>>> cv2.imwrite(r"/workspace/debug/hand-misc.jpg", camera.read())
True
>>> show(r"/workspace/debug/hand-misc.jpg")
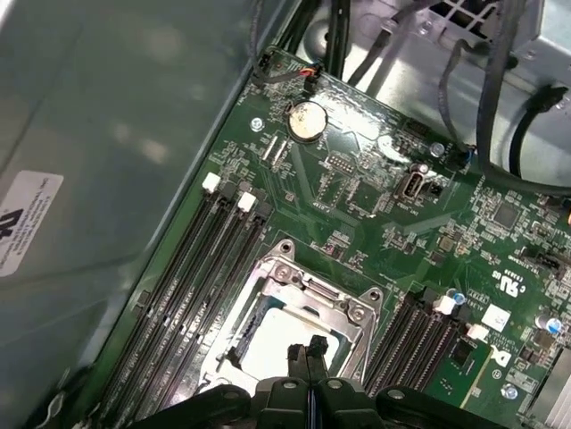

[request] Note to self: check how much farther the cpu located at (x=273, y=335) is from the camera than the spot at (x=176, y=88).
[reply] 6.0cm
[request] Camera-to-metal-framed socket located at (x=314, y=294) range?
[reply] 19.2cm
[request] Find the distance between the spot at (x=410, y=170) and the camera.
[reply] 19.7cm
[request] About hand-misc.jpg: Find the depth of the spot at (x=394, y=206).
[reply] 19.8cm
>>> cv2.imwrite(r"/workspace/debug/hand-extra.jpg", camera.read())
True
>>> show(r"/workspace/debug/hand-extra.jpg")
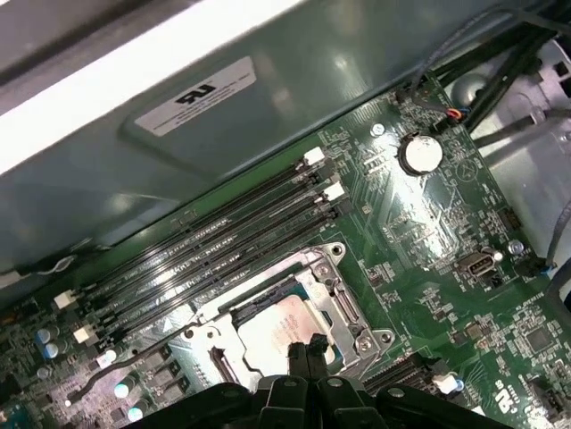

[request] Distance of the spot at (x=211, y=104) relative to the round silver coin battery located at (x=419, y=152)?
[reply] 13.5cm
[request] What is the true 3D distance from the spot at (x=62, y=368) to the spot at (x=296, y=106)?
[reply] 19.4cm
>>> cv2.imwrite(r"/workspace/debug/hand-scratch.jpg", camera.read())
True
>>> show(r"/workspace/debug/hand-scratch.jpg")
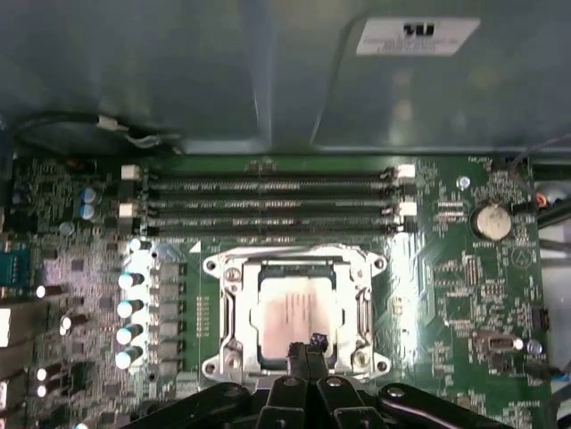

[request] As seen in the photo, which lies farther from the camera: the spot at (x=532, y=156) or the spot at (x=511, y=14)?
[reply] the spot at (x=532, y=156)
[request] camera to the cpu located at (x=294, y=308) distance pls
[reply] 19.1cm
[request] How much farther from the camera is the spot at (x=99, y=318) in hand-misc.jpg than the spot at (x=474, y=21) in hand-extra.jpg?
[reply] 2.4cm
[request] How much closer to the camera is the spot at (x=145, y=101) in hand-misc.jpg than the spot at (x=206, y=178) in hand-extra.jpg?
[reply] 5.8cm
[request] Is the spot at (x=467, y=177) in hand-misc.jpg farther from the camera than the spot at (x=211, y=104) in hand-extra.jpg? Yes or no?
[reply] yes
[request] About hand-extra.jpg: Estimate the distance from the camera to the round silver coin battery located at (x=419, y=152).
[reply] 19.2cm
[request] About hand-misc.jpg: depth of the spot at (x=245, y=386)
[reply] 18.8cm
